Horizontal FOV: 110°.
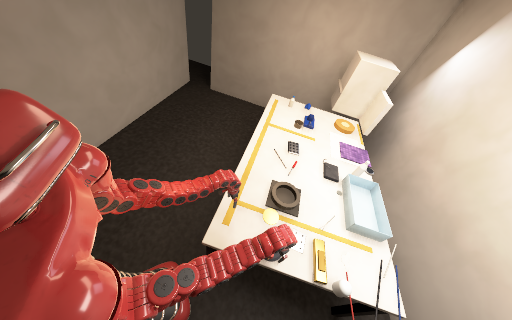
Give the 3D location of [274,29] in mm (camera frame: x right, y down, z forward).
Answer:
(288, -2034, 2816)

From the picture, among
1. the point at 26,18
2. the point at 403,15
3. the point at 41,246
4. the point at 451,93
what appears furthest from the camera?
the point at 403,15

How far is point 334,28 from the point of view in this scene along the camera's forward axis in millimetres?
2618

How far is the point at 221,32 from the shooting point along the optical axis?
3038 mm

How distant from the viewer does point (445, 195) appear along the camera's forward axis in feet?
5.187

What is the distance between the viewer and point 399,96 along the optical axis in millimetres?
2696

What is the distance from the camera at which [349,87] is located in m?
2.389

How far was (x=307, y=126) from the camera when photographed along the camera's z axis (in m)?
2.190

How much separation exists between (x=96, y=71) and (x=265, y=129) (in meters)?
1.958

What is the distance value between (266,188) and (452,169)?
1.662 m

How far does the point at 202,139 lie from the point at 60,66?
1573 millimetres

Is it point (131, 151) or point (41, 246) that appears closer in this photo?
point (41, 246)

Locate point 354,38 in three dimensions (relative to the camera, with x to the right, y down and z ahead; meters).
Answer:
(1.437, -1.772, 2.635)

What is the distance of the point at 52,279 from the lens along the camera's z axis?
288 mm

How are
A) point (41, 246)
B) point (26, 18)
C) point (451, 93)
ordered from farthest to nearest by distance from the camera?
point (451, 93) → point (26, 18) → point (41, 246)

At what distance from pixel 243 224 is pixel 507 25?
9.138ft

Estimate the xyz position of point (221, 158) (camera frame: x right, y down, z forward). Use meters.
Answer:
(-0.494, -0.021, 2.585)

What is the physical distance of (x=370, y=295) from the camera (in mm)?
1108

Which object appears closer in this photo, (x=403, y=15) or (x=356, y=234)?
(x=356, y=234)

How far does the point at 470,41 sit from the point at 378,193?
1.907 meters

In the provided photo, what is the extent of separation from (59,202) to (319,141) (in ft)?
6.799

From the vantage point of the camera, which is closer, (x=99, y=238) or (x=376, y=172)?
(x=99, y=238)

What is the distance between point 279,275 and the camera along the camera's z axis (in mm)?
1742
